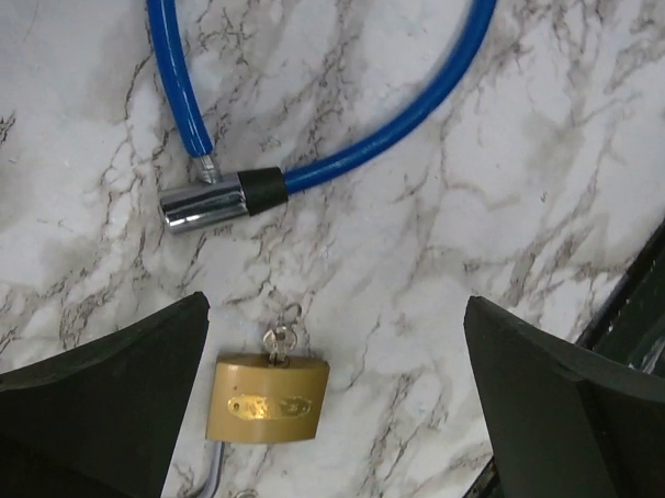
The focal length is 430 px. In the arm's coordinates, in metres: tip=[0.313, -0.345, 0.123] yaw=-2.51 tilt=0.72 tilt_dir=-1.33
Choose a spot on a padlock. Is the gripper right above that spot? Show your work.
Padlock: pixel (267, 403)
Spot straight below the gripper: (285, 247)
Gap right in the picture ≈ -0.016 m
Gap up in the picture ≈ -0.088 m
Picture right, in the arm's axes = (cos(yaw), sin(yaw)) = (cos(-2.51), sin(-2.51)) = (-0.807, -0.590)
Picture up, in the arm's axes = (-sin(yaw), cos(yaw)) = (0.590, -0.807)
Move = gap right × picture right + gap up × picture up = -0.016 × (-0.807, -0.590) + (-0.088) × (0.590, -0.807) = (-0.039, 0.080) m
New position = tip + move = (0.313, -0.345) + (-0.039, 0.080) = (0.274, -0.265) m
Distance to move = √((-0.039)² + 0.080²) = 0.089 m
Lined up (within 0.02 m)? 0.089 ≥ 0.02, so no
